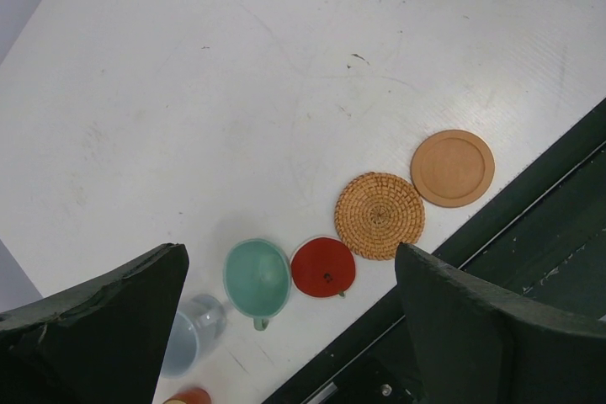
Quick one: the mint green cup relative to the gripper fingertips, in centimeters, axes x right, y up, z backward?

[-4.5, -6.8, -33.5]

